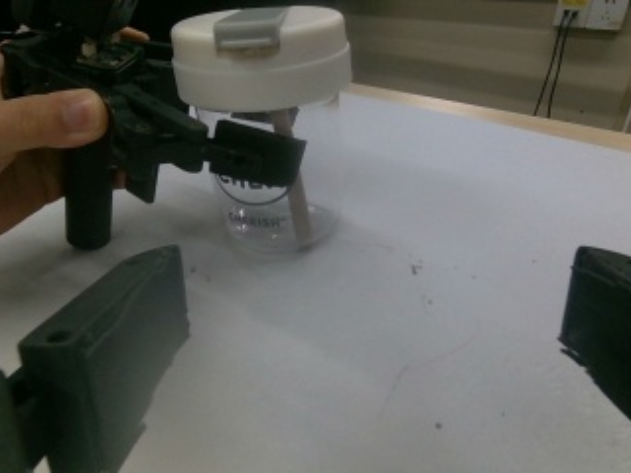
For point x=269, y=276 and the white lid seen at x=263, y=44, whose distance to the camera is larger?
point x=269, y=276

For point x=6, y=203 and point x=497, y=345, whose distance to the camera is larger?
point x=6, y=203

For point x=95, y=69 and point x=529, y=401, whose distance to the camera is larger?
point x=95, y=69

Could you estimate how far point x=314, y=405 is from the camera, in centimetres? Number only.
16.0

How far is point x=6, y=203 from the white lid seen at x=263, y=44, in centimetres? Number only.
15.0

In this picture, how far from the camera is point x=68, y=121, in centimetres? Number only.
16.0

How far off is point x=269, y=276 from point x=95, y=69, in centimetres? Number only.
12.1

